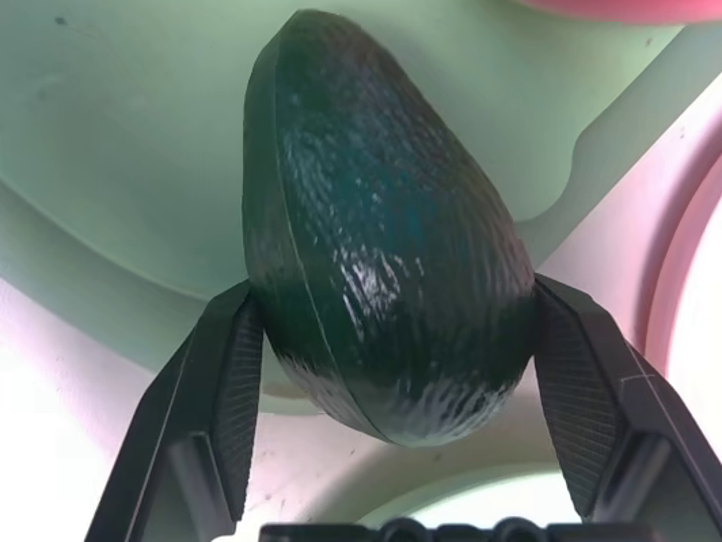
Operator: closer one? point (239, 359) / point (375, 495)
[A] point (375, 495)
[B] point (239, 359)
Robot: B
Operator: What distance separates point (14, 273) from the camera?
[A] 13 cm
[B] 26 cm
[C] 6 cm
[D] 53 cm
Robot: A
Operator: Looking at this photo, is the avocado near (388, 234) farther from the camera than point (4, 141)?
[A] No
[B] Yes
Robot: A
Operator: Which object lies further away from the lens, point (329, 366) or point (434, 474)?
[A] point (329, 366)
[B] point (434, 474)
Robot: B
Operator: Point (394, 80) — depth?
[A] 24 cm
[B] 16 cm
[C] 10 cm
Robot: C
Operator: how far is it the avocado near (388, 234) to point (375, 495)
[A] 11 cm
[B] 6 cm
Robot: A
